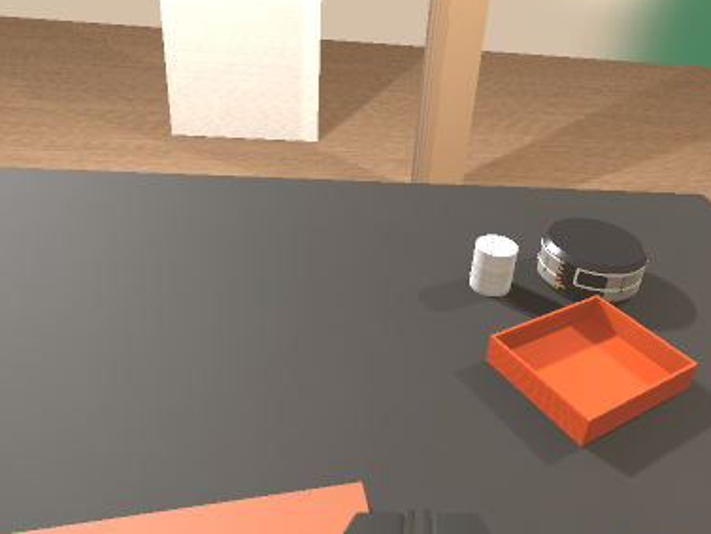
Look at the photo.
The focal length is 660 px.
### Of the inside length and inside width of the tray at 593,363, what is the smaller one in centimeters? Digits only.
8

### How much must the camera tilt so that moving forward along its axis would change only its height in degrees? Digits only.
58

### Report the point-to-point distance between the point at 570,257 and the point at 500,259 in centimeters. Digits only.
6

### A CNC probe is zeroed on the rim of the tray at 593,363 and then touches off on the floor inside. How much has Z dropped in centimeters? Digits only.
2

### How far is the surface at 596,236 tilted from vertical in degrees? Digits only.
90

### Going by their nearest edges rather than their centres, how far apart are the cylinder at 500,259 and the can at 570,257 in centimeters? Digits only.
3

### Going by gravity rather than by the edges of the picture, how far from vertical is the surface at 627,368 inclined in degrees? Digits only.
90

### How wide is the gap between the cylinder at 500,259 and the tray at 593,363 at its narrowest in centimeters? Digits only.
5

